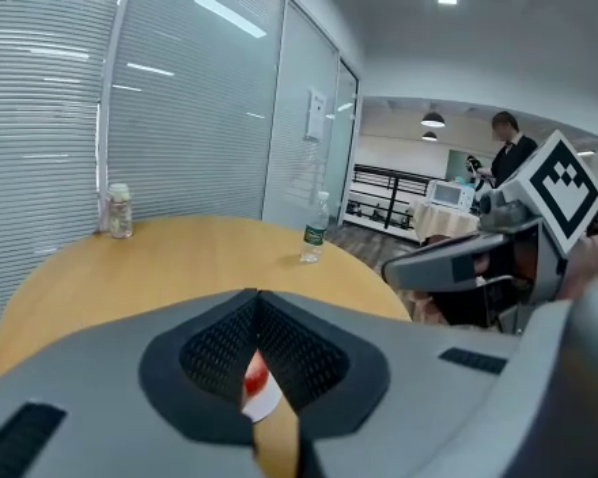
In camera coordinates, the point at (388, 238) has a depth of 10.6 feet.
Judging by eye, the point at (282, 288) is 1.7 feet from the camera.
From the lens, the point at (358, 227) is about 11.5 feet away.
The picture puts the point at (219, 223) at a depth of 2.7 feet.
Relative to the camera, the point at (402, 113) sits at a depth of 13.3 feet.
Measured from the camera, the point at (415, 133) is 13.6 feet away.
